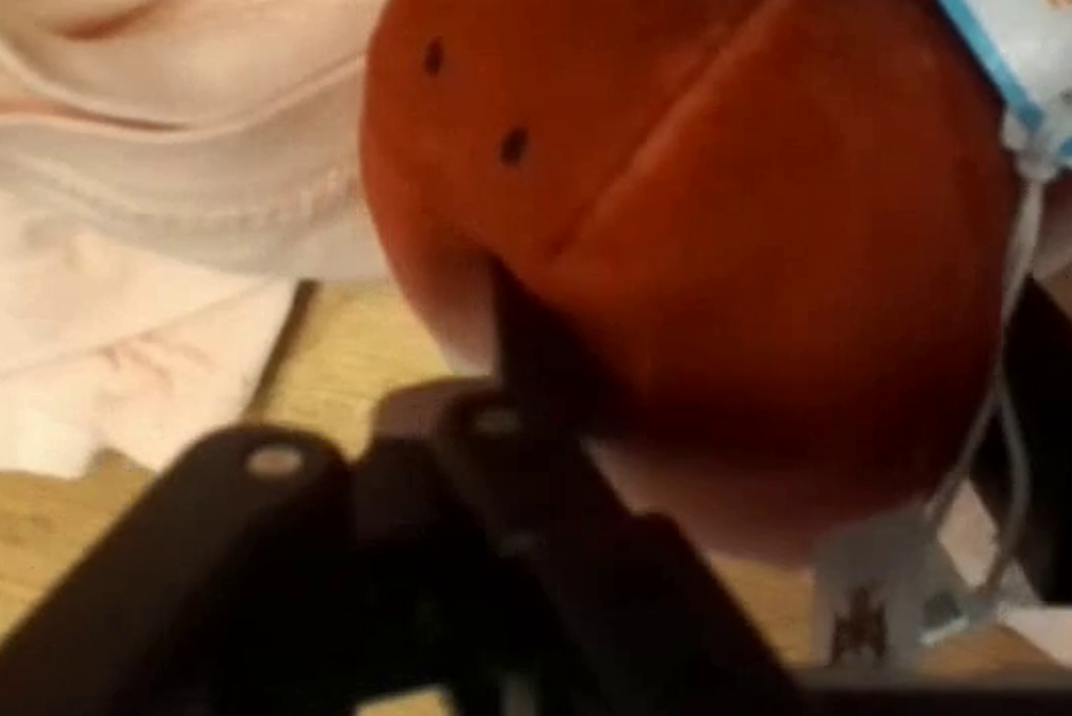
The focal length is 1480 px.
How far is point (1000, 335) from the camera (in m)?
0.139
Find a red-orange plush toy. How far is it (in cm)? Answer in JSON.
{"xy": [678, 126], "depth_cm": 13.0}
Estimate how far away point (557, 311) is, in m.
0.133
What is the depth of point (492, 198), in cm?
13.9
